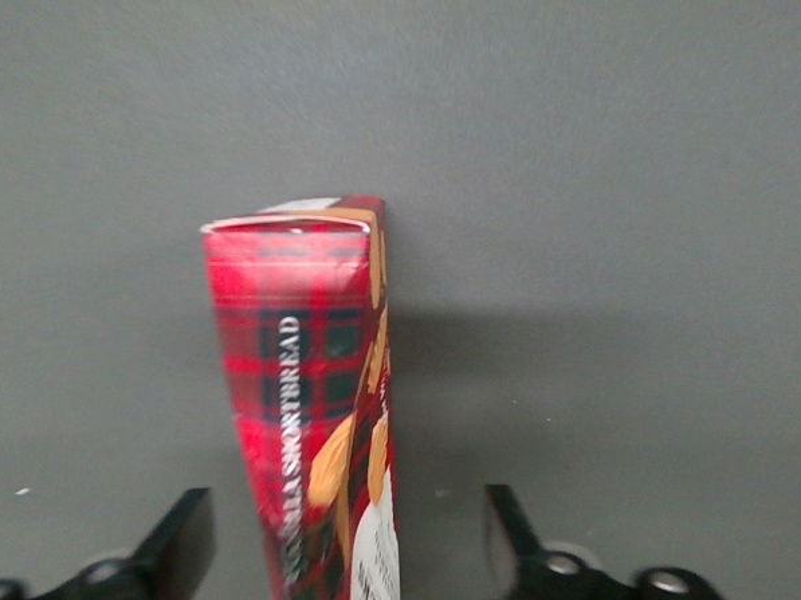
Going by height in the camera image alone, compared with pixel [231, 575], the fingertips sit higher.
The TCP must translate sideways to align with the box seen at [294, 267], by 0.4 inches left.
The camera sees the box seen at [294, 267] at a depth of 5.1 inches.
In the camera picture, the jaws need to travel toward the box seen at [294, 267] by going up.
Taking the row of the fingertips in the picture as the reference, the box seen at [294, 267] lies above it.
